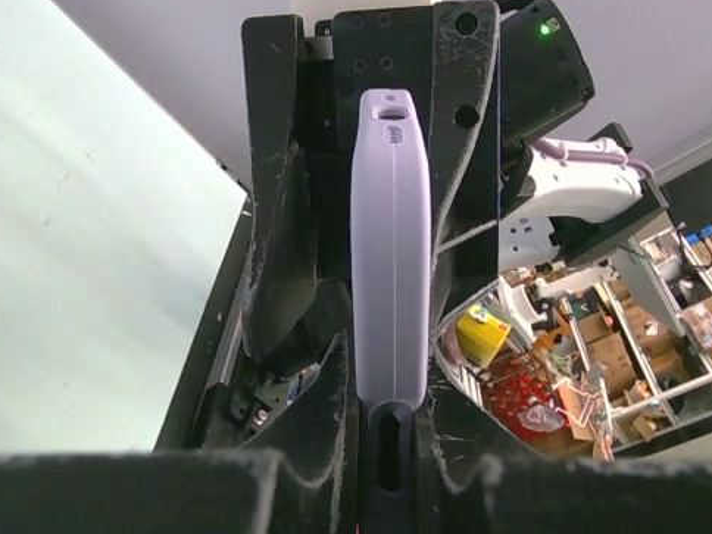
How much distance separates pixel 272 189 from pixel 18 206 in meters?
0.387

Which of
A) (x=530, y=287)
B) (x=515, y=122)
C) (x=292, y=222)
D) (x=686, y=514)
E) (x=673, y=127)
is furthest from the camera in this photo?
(x=530, y=287)

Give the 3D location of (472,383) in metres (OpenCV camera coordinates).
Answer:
(0.235, 0.232, 1.135)

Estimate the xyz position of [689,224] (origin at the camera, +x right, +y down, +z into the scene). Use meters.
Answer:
(0.584, -0.075, 0.962)

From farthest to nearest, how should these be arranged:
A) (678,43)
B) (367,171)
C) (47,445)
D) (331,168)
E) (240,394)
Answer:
(678,43)
(240,394)
(47,445)
(331,168)
(367,171)

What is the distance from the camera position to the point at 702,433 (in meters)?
4.090

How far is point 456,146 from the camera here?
17.7cm

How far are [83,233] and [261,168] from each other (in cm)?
39.4

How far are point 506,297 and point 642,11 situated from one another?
94.9 centimetres

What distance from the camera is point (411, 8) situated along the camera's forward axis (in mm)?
197

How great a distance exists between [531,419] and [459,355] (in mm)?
2990

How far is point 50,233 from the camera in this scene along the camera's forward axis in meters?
0.494

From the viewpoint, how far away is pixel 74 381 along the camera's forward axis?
0.445 meters

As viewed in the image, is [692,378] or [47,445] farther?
[692,378]

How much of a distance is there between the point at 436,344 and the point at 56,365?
73.0 cm

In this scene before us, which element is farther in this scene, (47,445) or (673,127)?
(673,127)

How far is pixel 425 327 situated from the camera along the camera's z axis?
9.0cm

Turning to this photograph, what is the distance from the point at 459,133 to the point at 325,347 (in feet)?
1.362

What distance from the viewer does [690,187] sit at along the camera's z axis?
94.0 cm

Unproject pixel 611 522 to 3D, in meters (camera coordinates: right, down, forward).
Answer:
(0.014, 0.014, 0.030)

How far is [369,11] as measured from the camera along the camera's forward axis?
0.201 metres

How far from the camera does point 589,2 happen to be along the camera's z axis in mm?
692

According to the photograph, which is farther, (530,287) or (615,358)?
(615,358)
